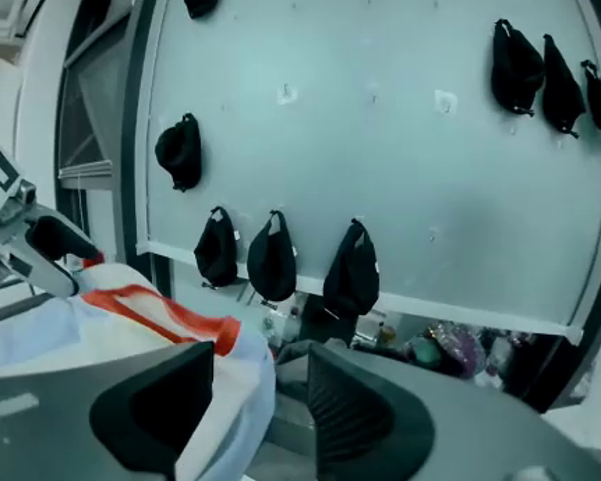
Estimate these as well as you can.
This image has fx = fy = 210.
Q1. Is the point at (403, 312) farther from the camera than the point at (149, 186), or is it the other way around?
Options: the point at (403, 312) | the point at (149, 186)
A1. the point at (149, 186)

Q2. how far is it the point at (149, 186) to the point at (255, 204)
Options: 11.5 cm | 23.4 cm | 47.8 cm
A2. 47.8 cm

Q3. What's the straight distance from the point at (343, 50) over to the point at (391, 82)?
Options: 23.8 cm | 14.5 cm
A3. 14.5 cm

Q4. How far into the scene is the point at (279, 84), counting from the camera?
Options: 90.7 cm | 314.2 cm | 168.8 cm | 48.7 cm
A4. 48.7 cm

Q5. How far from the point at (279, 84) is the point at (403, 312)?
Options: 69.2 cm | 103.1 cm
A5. 69.2 cm

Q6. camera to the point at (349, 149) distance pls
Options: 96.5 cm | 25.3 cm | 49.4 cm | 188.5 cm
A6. 49.4 cm

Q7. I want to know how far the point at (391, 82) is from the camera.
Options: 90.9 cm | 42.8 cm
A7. 42.8 cm

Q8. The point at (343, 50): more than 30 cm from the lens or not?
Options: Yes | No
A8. Yes

